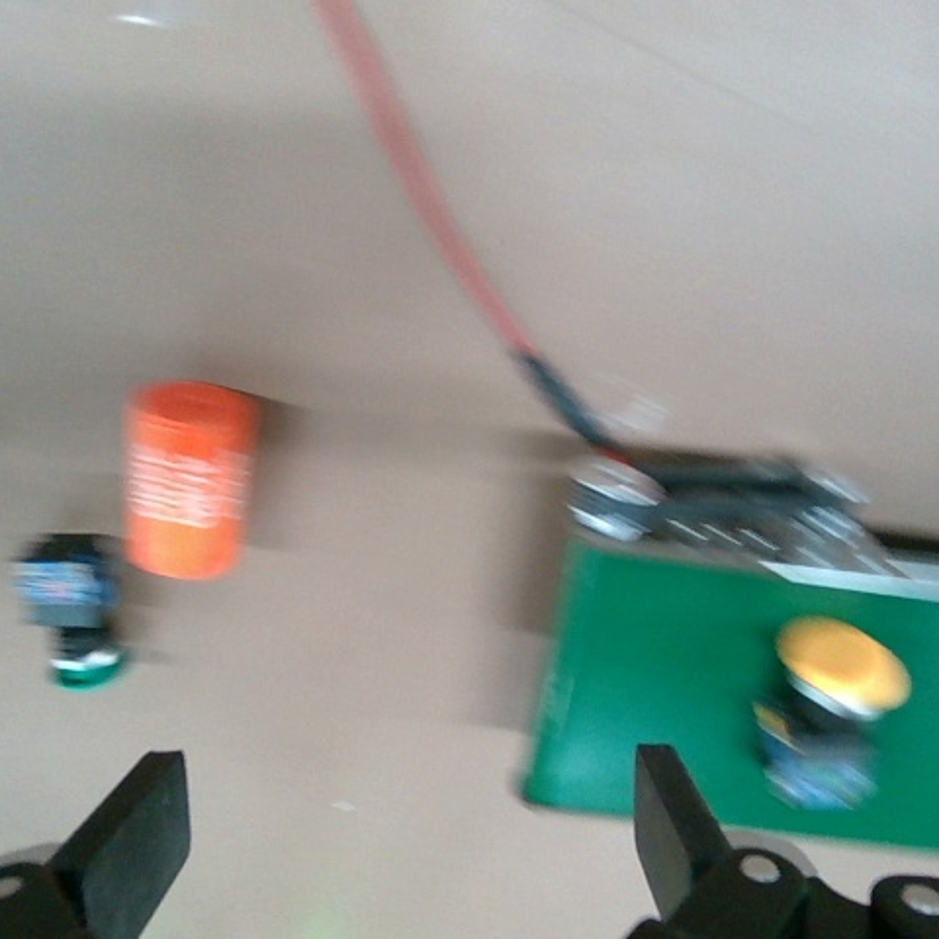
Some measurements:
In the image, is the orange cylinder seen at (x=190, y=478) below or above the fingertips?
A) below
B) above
B)
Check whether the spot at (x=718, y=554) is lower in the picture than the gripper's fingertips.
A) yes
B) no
B)
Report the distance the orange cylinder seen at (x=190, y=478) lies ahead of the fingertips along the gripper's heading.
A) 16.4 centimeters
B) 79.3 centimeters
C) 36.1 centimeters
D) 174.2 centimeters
A)
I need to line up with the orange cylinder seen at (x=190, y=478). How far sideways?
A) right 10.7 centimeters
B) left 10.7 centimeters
B)
